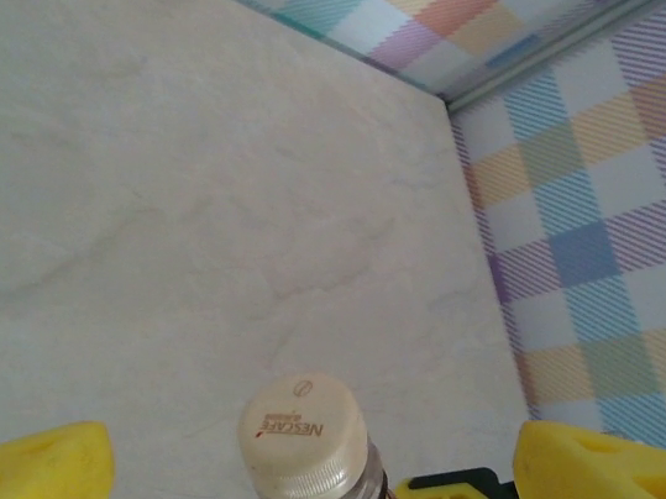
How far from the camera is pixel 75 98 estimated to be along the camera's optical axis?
1.223ft

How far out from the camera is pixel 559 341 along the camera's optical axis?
79.6 cm

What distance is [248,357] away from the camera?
1.356 ft

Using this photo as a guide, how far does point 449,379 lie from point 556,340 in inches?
11.04

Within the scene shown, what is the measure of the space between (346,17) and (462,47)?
22.8 cm

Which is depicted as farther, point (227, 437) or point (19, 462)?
point (227, 437)

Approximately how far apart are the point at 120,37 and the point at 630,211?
0.718 metres

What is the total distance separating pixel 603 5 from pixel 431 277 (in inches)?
19.22

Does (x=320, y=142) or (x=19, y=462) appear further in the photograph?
(x=320, y=142)

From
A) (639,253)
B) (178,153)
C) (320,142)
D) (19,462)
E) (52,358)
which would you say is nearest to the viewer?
(19,462)

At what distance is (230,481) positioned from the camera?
14.36 inches

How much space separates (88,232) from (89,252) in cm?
1.5

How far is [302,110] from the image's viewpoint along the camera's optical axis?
576 millimetres

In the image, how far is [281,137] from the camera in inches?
20.97

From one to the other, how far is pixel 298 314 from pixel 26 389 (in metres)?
0.242

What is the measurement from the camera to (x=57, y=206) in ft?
1.103

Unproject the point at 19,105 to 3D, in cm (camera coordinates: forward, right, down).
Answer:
(33.9, -22.6, -10.4)

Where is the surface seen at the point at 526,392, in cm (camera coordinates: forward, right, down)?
(82.6, 32.7, 24.2)

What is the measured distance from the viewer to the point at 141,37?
437mm

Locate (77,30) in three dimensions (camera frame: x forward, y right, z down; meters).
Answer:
(0.392, -0.211, -0.181)

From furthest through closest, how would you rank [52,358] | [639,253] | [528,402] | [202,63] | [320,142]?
[528,402] > [639,253] > [320,142] > [202,63] > [52,358]

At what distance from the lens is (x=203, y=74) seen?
1.569 feet

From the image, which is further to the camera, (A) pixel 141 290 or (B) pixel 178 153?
(B) pixel 178 153
